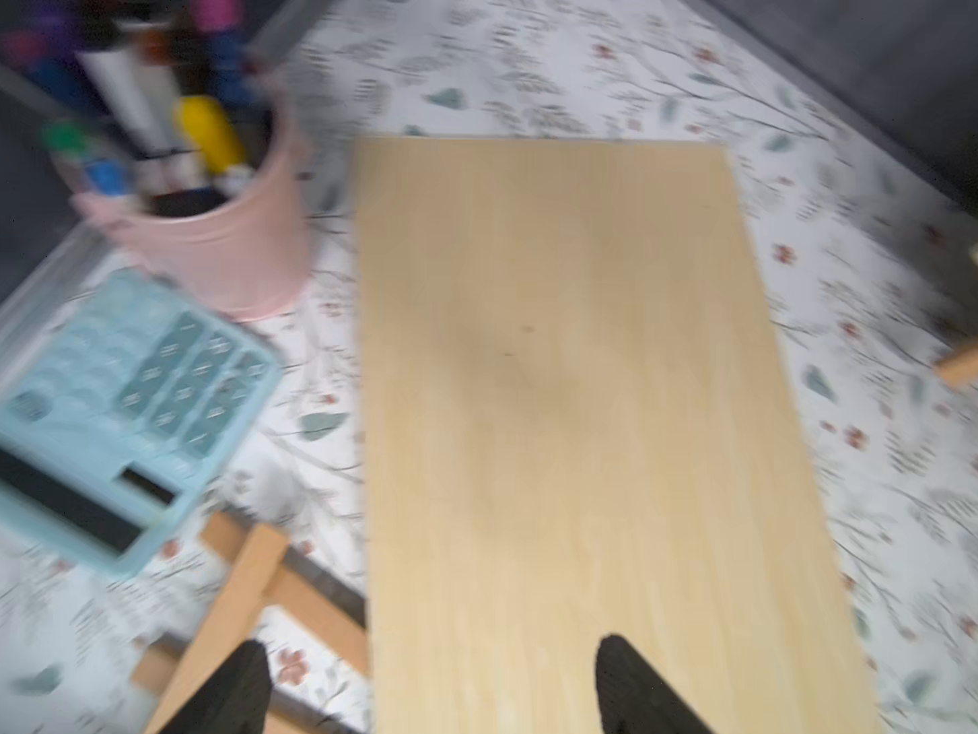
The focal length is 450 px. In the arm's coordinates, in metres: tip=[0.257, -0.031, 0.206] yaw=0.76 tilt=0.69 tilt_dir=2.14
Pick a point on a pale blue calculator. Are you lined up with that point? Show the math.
Pale blue calculator: at (112, 419)
Where the gripper would land if lowered straight down: (385, 562)
Gap right in the image ≈ -0.155 m
Gap up in the image ≈ 0.075 m
Image right, in the arm's axes = (cos(yaw), sin(yaw)) = (cos(0.76), sin(0.76)) = (0.725, 0.689)
Image up, in the arm's axes = (-sin(yaw), cos(yaw)) = (-0.689, 0.725)
Move = gap right · image right + gap up · image up = -0.155 · (0.725, 0.689) + 0.075 · (-0.689, 0.725) = (-0.164, -0.052) m
New position = tip + move = (0.257, -0.031) + (-0.164, -0.052) = (0.093, -0.083) m
Distance to move = √((-0.164)² + (-0.052)²) = 0.172 m
Lined up (within 0.02 m)? 0.172 ≥ 0.02, so no
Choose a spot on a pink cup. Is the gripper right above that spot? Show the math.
Pink cup: at (216, 237)
Where the gripper would land if lowered straight down: (385, 562)
Gap right in the image ≈ -0.082 m
Gap up in the image ≈ 0.142 m
Image right, in the arm's axes = (cos(yaw), sin(yaw)) = (cos(0.76), sin(0.76)) = (0.725, 0.689)
Image up, in the arm's axes = (-sin(yaw), cos(yaw)) = (-0.689, 0.725)
Move = gap right · image right + gap up · image up = -0.082 · (0.725, 0.689) + 0.142 · (-0.689, 0.725) = (-0.157, 0.046) m
New position = tip + move = (0.257, -0.031) + (-0.157, 0.046) = (0.100, 0.015) m
Distance to move = √((-0.157)² + 0.046²) = 0.164 m
Lined up (within 0.02 m)? 0.164 ≥ 0.02, so no
